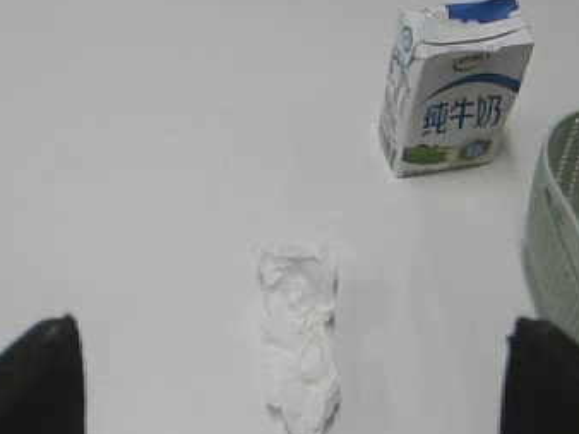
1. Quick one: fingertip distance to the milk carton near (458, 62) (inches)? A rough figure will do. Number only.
13
